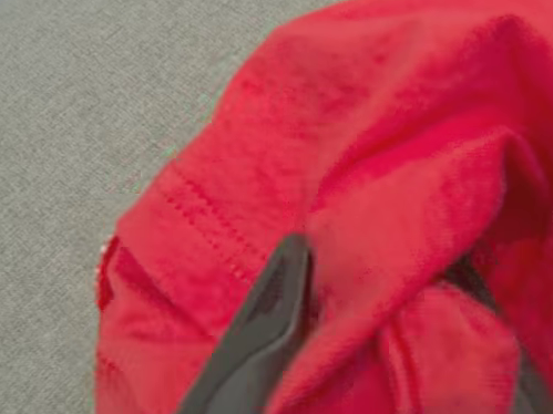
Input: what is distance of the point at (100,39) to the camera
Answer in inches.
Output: 8.5 in.
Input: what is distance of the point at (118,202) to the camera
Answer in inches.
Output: 7.1 in.
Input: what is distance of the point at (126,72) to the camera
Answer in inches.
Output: 8.1 in.
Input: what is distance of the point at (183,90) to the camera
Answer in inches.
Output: 7.7 in.
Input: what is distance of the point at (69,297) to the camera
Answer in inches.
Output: 6.8 in.
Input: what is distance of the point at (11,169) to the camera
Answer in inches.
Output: 7.7 in.
